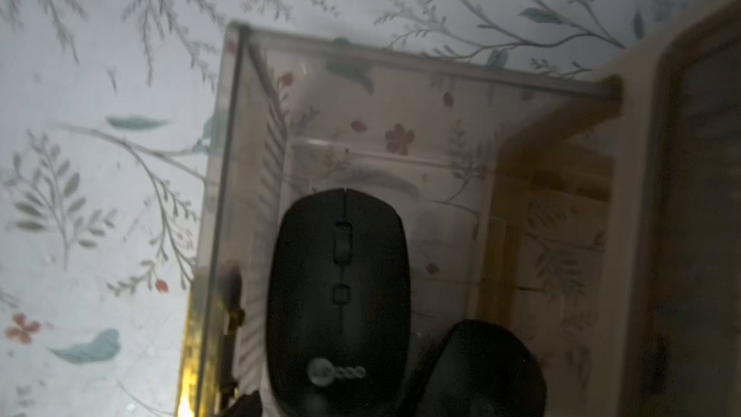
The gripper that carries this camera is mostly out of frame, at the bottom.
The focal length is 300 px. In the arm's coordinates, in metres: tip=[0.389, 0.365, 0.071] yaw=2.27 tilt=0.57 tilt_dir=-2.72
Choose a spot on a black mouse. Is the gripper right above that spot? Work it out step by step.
Black mouse: pixel (339, 288)
Going straight down, the gripper lands at: (363, 389)
Offset right in the picture ≈ -0.009 m
Offset up in the picture ≈ 0.036 m
Picture right, in the arm's axes = (cos(yaw), sin(yaw)) = (cos(2.27), sin(2.27)) = (-0.644, 0.765)
Picture up, in the arm's axes = (-sin(yaw), cos(yaw)) = (-0.765, -0.644)
Move = offset right × picture right + offset up × picture up = -0.009 × (-0.644, 0.765) + 0.036 × (-0.765, -0.644) = (-0.022, -0.030) m
Target = tip + move = (0.389, 0.365) + (-0.022, -0.030) = (0.367, 0.335) m
Length of the move = √((-0.022)² + (-0.030)²) = 0.037 m
Lined up (within 0.02 m)? 0.037 ≥ 0.02, so no
